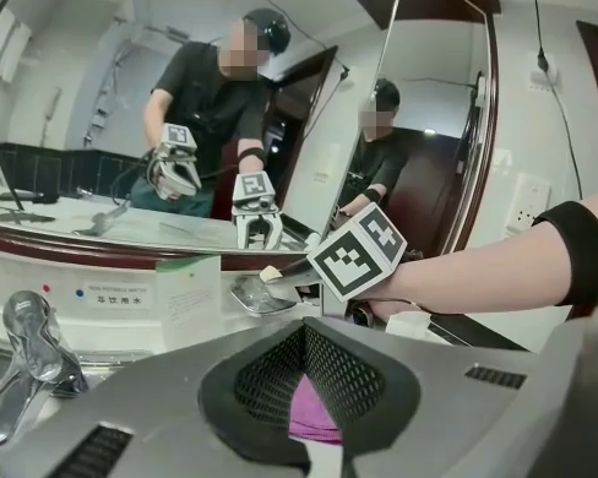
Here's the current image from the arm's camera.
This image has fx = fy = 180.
In this picture, how far from the camera is the spot at 161,315?
Approx. 17.3 centimetres.
Tell me the distance from the camera to the spot at 309,308.
Approx. 43.6 centimetres.
Along the optical axis, what's the offset from the spot at 332,288 to the spot at 303,75?
Approx. 87.9 centimetres.
